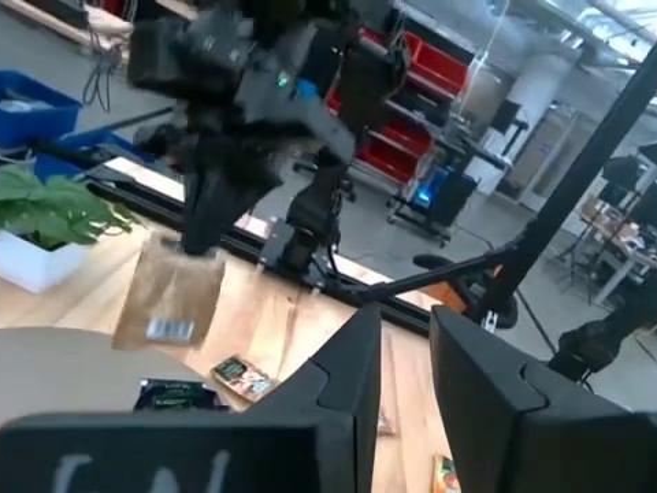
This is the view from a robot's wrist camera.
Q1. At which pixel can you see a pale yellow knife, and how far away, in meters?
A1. I can't tell, because I don't see any pale yellow knife.

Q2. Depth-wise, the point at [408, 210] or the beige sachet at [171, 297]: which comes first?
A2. The beige sachet at [171, 297], I think.

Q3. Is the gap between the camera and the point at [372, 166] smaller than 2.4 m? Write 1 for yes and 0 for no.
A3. 0

